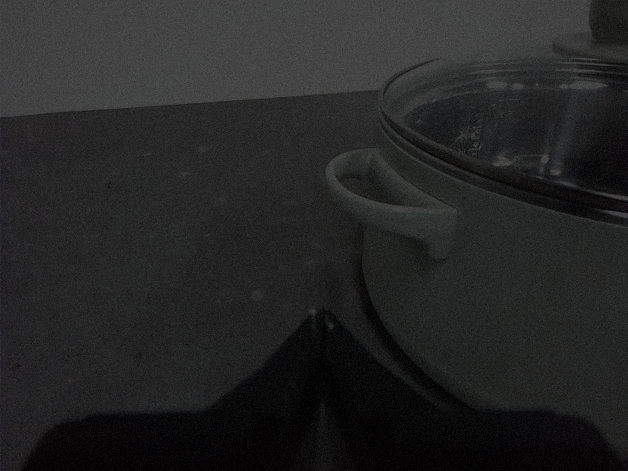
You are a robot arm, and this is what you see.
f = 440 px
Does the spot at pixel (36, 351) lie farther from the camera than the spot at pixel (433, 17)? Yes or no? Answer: No
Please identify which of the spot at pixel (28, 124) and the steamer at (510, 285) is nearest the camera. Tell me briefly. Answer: Looks like the steamer at (510, 285).
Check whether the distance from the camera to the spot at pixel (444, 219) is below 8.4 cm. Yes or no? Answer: No
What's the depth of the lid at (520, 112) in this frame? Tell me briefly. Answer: That's 32.0 cm.
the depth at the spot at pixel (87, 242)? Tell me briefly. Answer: Looks like 37.8 cm.
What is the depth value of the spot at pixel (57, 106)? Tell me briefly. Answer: 67.1 cm from the camera.
